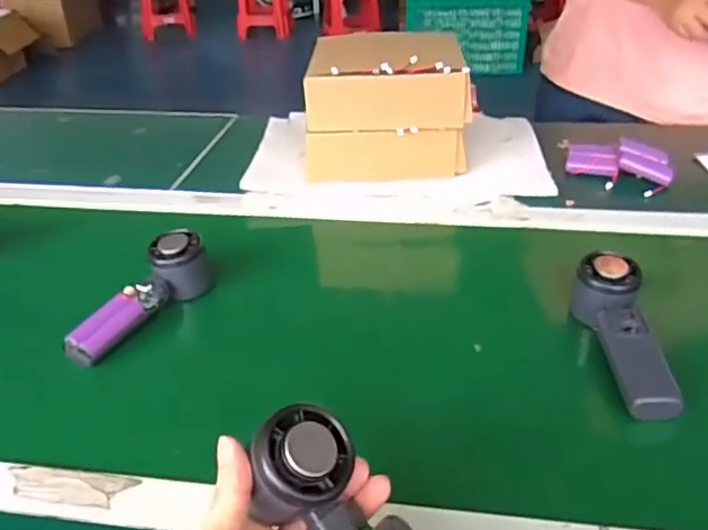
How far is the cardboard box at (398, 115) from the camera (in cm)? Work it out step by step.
Endpoints: (305, 107), (471, 107)
Real span ≈ 21.6 cm
Apparent span = 471 - 305 = 166 px
Focal length ≈ 660 px
Distance = focal length × real span / apparent span = 660 × 21.6 / 166 = 85.9 cm
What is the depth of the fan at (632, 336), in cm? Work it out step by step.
Endpoints: (593, 251), (649, 420)
Real span ≈ 15.2 cm
Apparent span = √((649 - 593)² + (420 - 251)²) = 178 px
Distance = focal length × real span / apparent span = 660 × 15.2 / 178 = 56.4 cm
